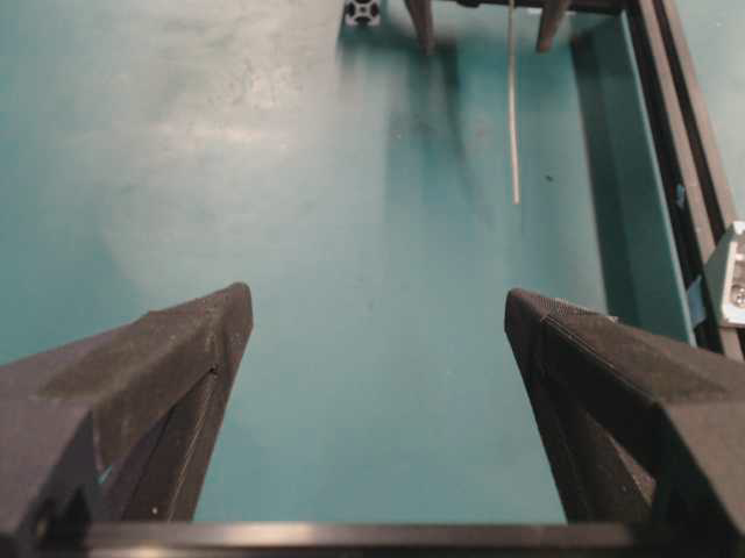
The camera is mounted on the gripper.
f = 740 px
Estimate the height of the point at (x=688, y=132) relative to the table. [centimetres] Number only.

3.0

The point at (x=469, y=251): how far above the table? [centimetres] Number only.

0.0

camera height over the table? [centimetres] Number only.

26.0

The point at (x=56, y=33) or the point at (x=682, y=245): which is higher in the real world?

point at (x=682, y=245)

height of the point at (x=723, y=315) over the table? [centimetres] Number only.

4.2

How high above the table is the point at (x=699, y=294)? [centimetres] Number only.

3.0

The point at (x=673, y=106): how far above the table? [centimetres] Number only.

3.4

